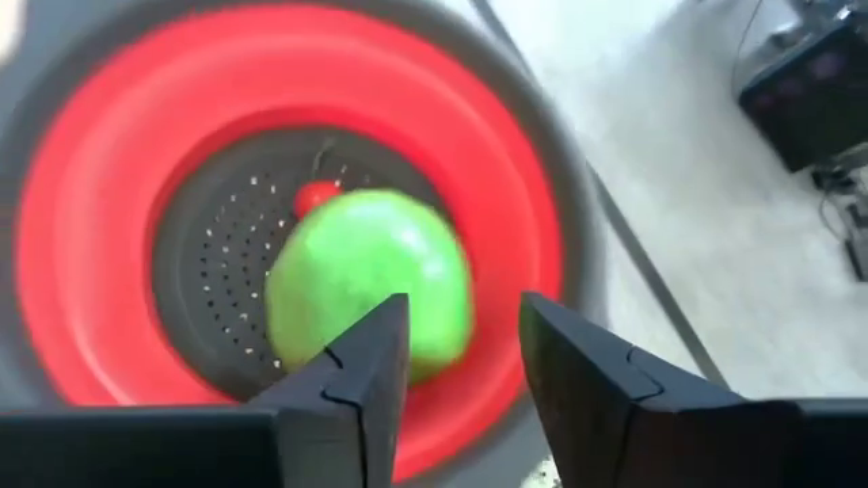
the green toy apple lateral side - left
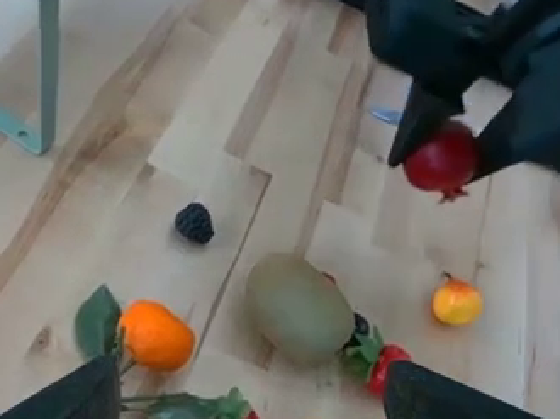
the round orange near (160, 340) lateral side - left
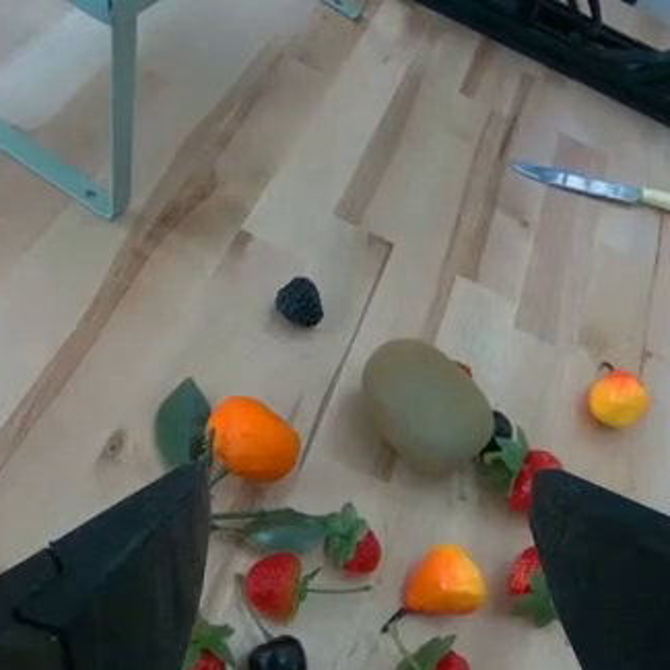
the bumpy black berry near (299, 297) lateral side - left
